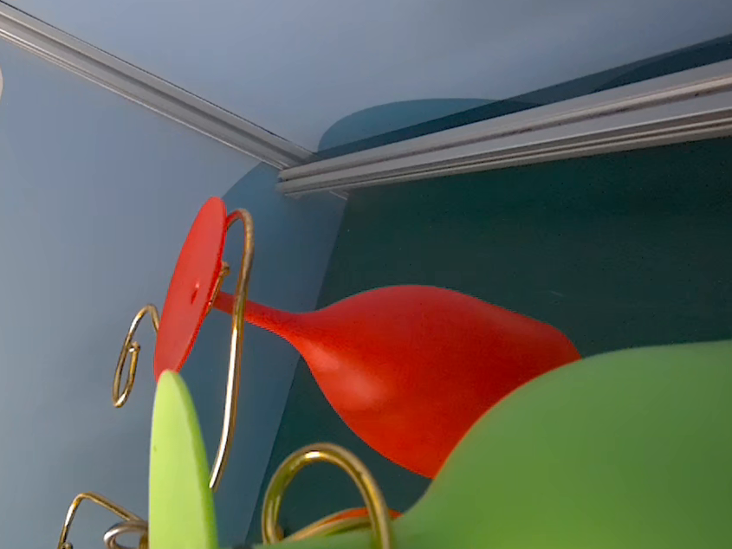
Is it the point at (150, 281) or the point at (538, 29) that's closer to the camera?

the point at (538, 29)

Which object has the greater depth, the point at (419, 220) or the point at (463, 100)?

the point at (419, 220)

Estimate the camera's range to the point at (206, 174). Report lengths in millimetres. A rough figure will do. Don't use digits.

eight hundred thirty-nine millimetres

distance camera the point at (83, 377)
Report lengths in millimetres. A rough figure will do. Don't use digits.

seven hundred fifty-seven millimetres

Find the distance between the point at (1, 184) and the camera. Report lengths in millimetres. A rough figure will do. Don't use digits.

six hundred eighty-two millimetres

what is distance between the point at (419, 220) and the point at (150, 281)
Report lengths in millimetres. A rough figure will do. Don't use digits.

three hundred eighty millimetres

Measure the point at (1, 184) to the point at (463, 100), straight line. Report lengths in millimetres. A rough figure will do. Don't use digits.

five hundred seventy-four millimetres

